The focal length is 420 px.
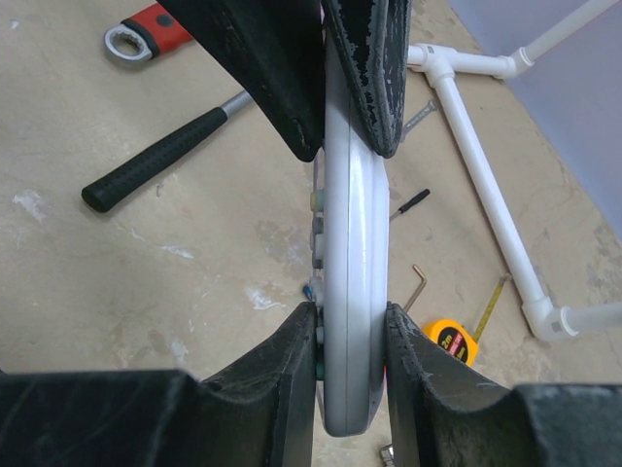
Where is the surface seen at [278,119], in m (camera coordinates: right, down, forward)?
(-0.009, -0.032, 0.122)

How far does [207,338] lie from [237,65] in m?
0.233

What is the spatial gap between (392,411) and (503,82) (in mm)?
674

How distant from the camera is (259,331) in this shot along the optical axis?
326 millimetres

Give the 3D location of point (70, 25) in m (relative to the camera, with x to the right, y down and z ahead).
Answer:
(-0.179, -0.156, 0.339)

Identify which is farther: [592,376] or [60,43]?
[592,376]

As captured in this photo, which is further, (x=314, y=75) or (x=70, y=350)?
(x=70, y=350)

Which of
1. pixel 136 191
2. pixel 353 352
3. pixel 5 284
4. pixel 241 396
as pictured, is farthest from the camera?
pixel 136 191

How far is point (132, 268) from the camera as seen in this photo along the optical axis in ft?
0.984

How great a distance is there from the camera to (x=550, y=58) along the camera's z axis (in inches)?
24.37

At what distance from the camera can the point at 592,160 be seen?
2.155 ft

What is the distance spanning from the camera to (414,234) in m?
0.437

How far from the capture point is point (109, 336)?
0.280m

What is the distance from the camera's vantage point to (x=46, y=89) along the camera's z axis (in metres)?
0.315

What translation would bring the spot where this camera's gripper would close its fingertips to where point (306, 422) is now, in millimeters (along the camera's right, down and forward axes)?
(-16, 15, -50)

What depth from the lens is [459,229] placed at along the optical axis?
0.475 metres

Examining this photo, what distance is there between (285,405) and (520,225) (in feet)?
1.804

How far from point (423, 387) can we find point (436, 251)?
0.392 m

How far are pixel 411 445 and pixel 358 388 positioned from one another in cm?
4.7

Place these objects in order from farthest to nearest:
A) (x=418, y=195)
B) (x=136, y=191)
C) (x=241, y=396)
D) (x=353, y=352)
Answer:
(x=418, y=195) > (x=136, y=191) > (x=353, y=352) > (x=241, y=396)

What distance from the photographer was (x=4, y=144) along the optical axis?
0.291 metres

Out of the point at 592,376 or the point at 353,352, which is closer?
the point at 353,352

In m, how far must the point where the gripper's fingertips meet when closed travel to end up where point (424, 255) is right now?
0.306

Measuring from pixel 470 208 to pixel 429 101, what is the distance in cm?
14.8

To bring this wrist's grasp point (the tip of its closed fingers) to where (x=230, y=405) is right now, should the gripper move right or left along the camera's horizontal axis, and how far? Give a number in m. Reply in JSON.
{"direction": "left", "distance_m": 0.023}

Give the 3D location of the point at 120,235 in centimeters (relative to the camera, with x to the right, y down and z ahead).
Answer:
(-12.9, 0.2, 30.4)

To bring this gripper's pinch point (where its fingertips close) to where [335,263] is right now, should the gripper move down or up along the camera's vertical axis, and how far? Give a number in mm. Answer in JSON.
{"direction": "up", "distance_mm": 20}
